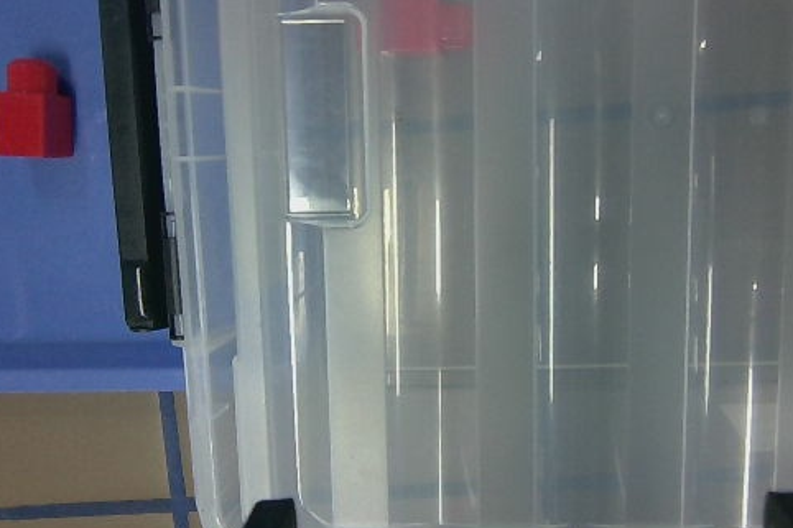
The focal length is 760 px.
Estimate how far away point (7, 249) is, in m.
0.485
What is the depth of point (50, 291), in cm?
48.7
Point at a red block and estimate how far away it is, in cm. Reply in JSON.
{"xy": [32, 119], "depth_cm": 44.4}
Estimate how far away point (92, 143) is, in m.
0.475
